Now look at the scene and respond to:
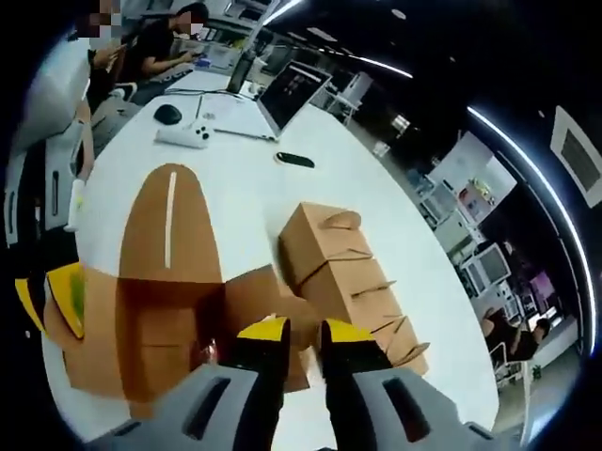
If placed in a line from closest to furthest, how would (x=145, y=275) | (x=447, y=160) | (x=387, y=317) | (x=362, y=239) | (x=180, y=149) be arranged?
(x=145, y=275)
(x=387, y=317)
(x=362, y=239)
(x=180, y=149)
(x=447, y=160)

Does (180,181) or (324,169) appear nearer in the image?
(180,181)

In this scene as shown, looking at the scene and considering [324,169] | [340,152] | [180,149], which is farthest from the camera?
[340,152]

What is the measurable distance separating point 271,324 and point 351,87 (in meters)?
5.76

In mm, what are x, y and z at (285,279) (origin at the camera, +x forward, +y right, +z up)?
(278, -29, -76)

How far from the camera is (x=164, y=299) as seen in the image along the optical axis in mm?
146

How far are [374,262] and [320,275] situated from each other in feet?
0.29

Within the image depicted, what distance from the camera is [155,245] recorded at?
115mm

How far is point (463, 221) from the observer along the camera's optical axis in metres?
2.19

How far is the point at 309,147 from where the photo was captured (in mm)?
657

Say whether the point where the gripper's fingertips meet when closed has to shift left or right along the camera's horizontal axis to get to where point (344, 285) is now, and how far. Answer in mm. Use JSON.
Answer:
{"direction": "right", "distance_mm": 33}

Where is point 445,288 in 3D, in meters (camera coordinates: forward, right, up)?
(0.520, 0.468, -0.208)

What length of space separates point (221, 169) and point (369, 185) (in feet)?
1.75

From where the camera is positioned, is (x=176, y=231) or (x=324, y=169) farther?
(x=324, y=169)

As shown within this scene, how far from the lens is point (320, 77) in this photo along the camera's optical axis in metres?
0.45

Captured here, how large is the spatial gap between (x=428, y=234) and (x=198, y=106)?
1009 millimetres

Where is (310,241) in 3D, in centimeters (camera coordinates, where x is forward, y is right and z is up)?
(24.9, 0.7, -1.8)

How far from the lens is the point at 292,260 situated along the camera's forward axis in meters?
0.28

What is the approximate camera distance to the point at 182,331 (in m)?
0.16

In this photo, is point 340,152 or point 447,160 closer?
point 340,152

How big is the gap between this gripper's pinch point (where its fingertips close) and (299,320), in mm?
18

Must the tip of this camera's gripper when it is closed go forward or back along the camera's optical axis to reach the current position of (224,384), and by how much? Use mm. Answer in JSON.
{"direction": "back", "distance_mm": 82}

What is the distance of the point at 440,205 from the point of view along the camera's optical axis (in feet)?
8.28

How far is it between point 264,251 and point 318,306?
0.12 m

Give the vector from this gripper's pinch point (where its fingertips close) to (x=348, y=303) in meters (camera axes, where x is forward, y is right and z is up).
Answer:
(0.071, 0.035, -0.027)

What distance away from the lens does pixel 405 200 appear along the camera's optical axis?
0.86 m

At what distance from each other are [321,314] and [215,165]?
334 mm
